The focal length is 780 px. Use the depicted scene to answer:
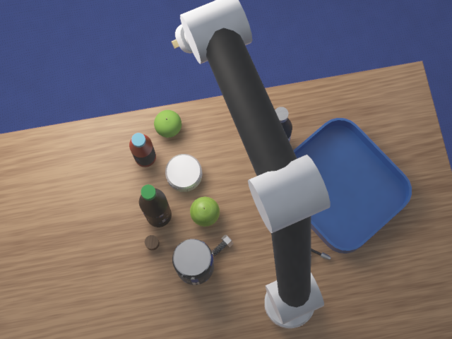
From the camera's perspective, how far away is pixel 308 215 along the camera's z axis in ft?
3.68

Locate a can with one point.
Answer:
(183, 172)

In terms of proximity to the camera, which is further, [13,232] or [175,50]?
[175,50]

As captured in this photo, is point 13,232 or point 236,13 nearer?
point 236,13

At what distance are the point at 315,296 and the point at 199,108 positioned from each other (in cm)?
57.0

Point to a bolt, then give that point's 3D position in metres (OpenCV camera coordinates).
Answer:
(222, 245), at (-0.007, 0.173, 1.768)

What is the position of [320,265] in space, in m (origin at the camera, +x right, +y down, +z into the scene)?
(0.215, 0.219, 1.771)

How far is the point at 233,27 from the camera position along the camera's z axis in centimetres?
124.5

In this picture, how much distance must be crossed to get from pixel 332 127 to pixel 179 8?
1177 mm

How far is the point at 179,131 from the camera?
5.991ft

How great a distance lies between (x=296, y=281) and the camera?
140.3 cm

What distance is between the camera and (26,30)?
2.82m

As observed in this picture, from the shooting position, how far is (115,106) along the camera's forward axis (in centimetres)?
274.0

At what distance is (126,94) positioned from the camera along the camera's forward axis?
2.75 m

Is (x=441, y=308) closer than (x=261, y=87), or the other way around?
(x=261, y=87)

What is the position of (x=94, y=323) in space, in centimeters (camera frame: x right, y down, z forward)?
(-29.6, 34.7, 174.3)

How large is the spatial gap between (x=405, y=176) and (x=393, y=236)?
141 mm

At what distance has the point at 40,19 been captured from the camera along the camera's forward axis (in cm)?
283.1

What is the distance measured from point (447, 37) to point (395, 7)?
218mm
